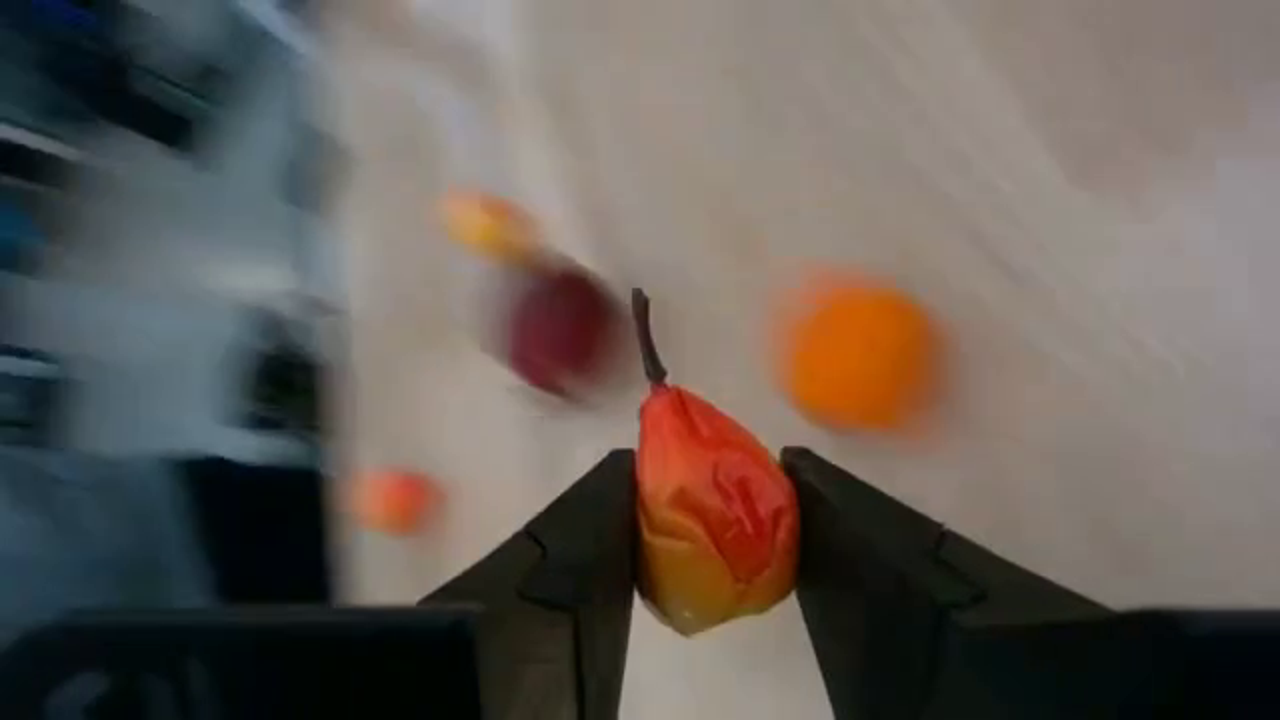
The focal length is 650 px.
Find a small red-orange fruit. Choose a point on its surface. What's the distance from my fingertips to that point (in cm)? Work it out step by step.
Where the fingertips would meet: at (704, 472), depth ≈ 10.9 cm
Small red-orange fruit: at (713, 507), depth ≈ 8.8 cm
Forward = object depth - fingertip depth = 8.8 - 10.9 = -2.1 cm
Right of the fingertips ≈ -0.1 cm
Down from the fingertips ≈ 0.1 cm
Straight-line distance = sqrt(forward^2 + right^2 + down^2) = sqrt((-2.1)^2 + (-0.1)^2 + 0.1^2) = 2.1 cm
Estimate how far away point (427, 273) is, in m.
0.365
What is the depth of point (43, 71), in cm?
59.0
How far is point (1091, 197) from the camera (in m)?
0.155
